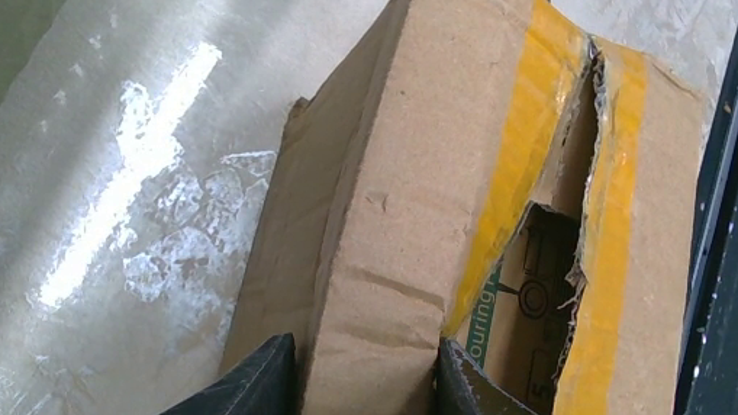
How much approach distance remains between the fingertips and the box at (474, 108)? 0.046 meters in the pointing direction.
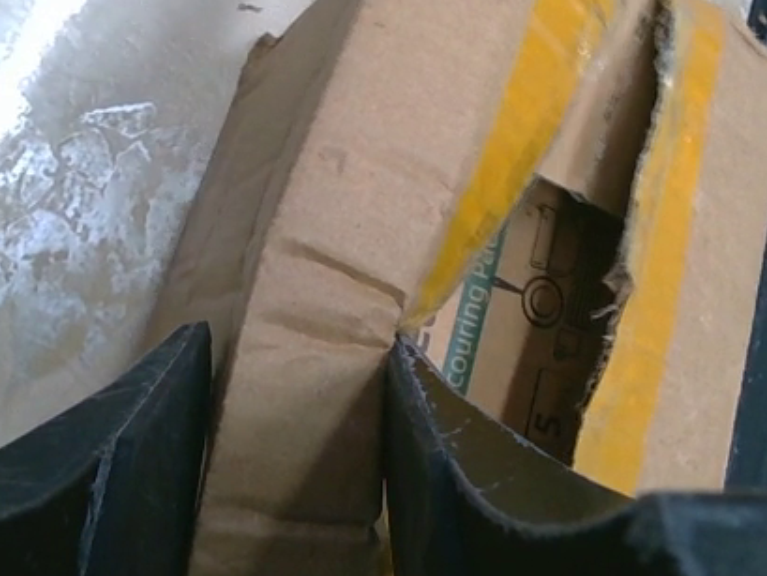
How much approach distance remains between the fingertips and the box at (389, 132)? 0.023 meters in the pointing direction.
